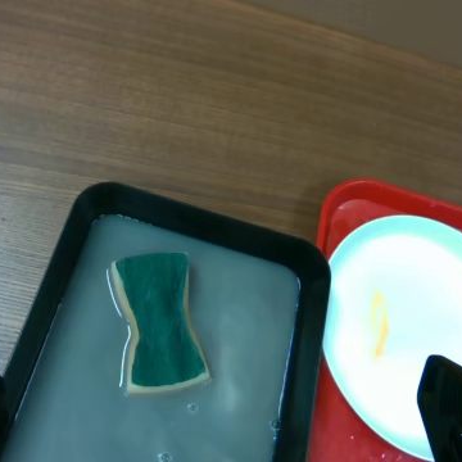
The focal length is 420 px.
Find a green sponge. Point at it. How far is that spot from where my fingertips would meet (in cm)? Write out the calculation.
Where the fingertips would meet: at (208, 379), depth ≈ 9.5 cm
Green sponge: at (164, 367), depth ≈ 26.4 cm
Ahead = object depth − fingertip depth = 26.4 − 9.5 = 16.9 cm
Right of the fingertips ≈ -2.9 cm
Down from the fingertips ≈ 5.2 cm
Distance = √(ahead² + right² + down²) = √(16.9² + (-2.9)² + 5.2²) = 17.9 cm
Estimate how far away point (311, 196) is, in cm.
37.0
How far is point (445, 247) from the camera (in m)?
0.362
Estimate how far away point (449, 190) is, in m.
0.401
